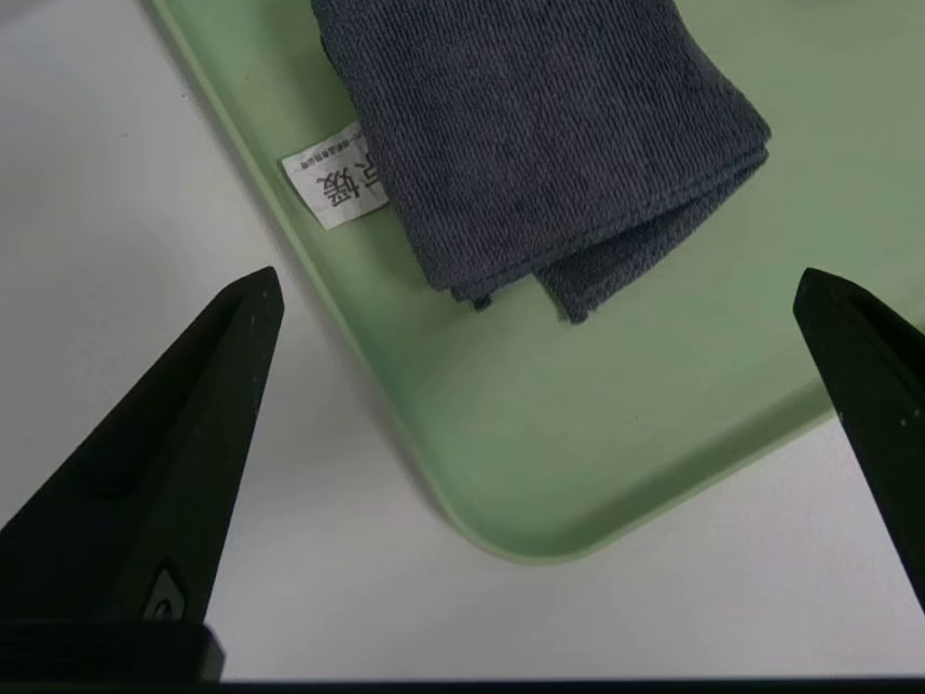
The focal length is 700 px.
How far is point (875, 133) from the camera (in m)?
0.220
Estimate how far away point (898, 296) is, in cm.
22.4
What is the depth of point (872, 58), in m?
0.219
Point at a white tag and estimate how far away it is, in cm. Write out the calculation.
Position in the image: (338, 179)
Endpoints: (319, 143), (356, 218)
Span in the image = sqrt((356 - 319)**2 + (218 - 143)**2) = 84 px
Physical span ~ 2.5 cm
Distance = focal length * physical span / span in the image = 700 * 2.5 / 84 = 20.8 cm
